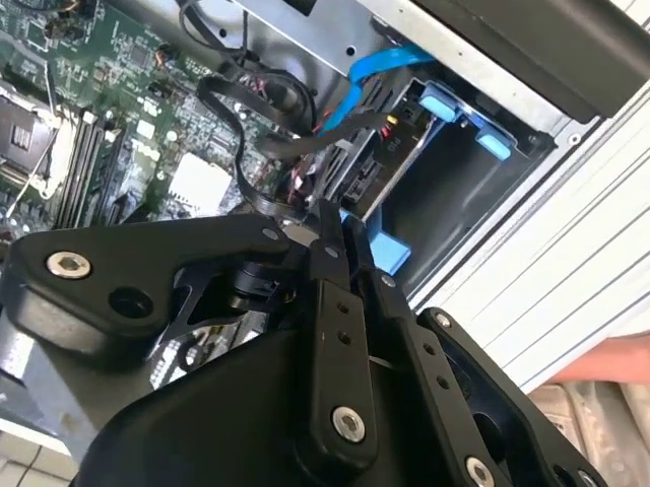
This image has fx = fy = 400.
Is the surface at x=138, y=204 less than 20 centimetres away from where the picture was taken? nope
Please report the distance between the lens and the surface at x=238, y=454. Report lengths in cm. The camera is 6.0 centimetres from the surface at x=238, y=454.
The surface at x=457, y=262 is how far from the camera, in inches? The camera is 8.2 inches from the surface at x=457, y=262.
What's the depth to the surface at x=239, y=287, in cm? That's 10.7 centimetres.
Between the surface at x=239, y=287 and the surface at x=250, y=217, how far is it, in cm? approx 2.0 centimetres
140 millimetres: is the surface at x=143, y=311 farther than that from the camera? nope
